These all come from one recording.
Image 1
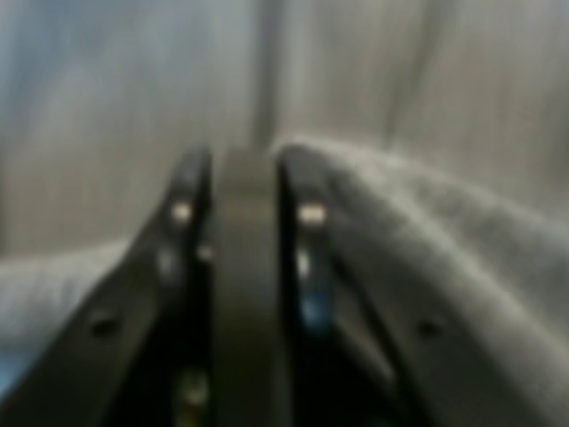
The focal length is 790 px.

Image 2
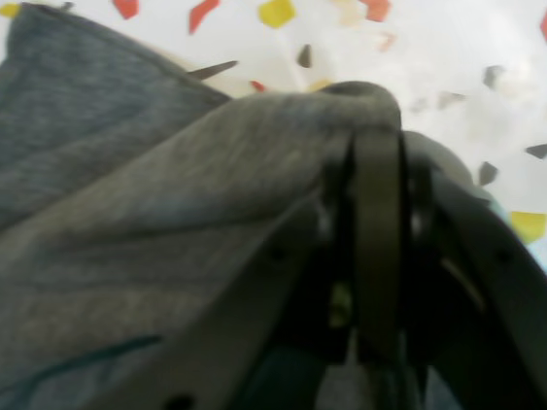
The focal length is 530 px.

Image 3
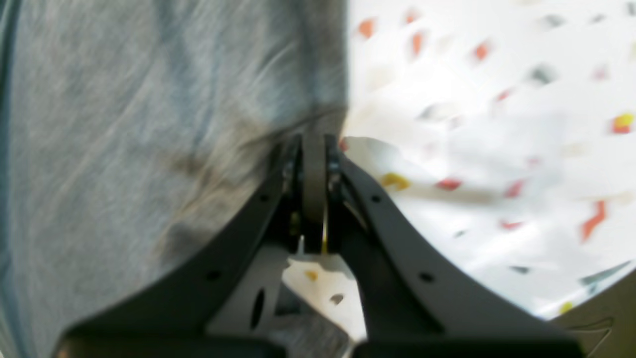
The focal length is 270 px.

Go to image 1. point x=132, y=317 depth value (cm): 8.4
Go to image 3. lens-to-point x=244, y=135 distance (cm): 14.2
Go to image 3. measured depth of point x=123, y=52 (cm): 14.7
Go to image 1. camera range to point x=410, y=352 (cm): 7.8
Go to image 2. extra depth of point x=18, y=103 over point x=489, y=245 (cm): 12.5
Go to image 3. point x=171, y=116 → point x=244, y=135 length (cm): 4.5
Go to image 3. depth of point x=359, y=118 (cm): 13.6
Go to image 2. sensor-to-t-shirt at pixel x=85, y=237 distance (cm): 17.8
